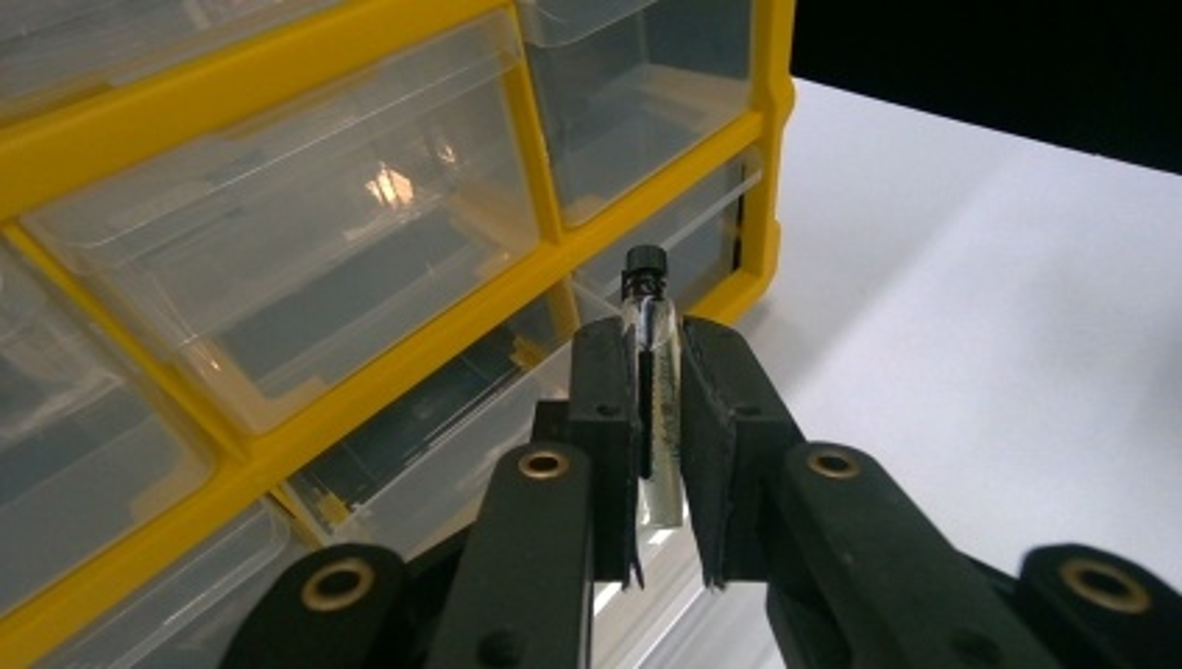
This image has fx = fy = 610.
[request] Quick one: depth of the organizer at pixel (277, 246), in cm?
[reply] 15.4 centimeters
